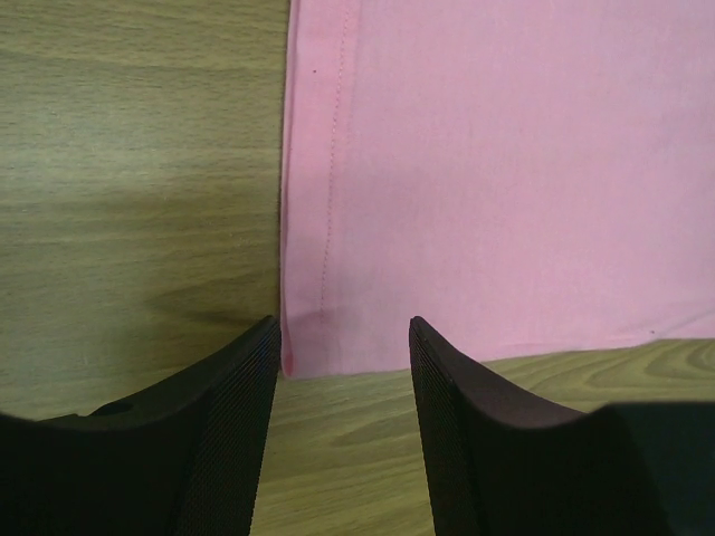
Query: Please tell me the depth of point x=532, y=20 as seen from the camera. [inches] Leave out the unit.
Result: 7
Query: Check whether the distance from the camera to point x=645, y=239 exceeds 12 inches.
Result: nope
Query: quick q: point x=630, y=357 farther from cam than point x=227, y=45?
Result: yep
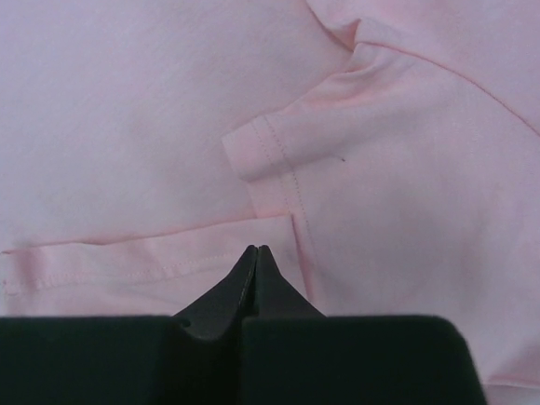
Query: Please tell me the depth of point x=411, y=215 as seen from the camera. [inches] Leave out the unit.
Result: 7
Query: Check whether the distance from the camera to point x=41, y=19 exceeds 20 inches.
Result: nope
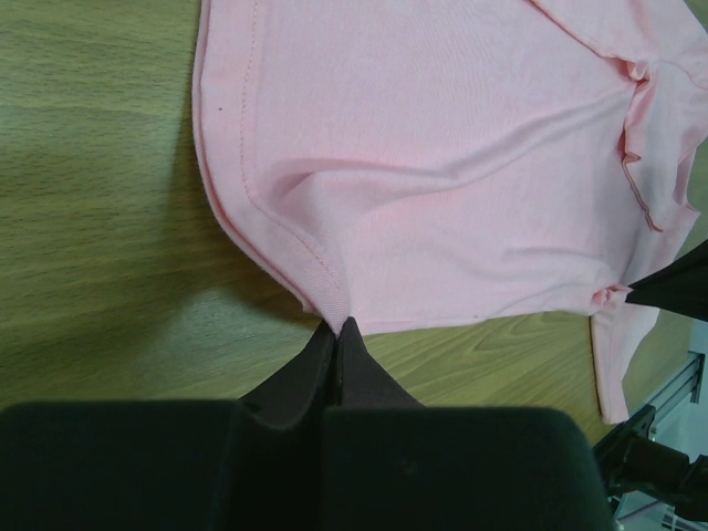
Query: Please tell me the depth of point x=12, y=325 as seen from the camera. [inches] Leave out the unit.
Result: 5
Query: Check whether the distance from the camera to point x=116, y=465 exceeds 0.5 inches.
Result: yep
